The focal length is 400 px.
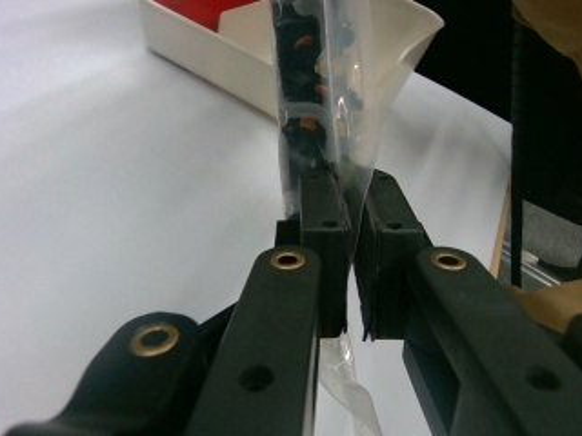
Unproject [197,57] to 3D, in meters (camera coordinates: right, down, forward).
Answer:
(-0.076, -0.131, 0.326)

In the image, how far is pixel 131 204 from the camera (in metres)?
0.25

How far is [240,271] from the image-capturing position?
0.764 feet

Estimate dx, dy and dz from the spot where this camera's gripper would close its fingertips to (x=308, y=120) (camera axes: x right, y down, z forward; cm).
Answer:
(-0.6, -2.7, 2.1)

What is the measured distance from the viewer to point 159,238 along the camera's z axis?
0.771ft

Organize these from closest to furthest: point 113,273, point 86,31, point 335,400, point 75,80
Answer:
1. point 335,400
2. point 113,273
3. point 75,80
4. point 86,31

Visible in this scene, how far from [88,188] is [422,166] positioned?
26.2 centimetres

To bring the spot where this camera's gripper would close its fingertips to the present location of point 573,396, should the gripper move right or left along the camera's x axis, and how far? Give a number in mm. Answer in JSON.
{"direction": "right", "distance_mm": 21}

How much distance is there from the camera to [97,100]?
0.30 m

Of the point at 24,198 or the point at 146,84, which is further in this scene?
the point at 146,84

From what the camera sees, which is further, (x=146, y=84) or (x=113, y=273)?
(x=146, y=84)

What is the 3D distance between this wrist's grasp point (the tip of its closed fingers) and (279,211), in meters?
0.16

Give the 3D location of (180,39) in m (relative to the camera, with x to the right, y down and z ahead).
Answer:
(-0.088, -0.144, 0.323)

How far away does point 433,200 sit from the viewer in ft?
1.05

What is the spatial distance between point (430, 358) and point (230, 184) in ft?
0.71

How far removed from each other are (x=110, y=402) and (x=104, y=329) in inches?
6.27

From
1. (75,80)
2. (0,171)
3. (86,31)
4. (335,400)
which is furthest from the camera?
(86,31)

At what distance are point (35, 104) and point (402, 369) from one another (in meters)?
0.30

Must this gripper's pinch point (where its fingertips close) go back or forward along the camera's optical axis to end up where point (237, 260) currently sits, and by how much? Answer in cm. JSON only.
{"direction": "forward", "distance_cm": 13.0}

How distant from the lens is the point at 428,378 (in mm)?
74

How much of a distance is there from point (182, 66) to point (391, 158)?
19.8 centimetres

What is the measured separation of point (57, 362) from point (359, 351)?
14.5 centimetres

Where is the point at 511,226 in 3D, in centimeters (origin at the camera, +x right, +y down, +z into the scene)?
(19.7, 0.7, 33.9)

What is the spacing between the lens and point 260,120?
12.85 inches

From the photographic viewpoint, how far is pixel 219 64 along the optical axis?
318 mm

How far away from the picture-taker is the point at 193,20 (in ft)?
1.02

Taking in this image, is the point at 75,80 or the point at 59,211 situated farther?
the point at 75,80
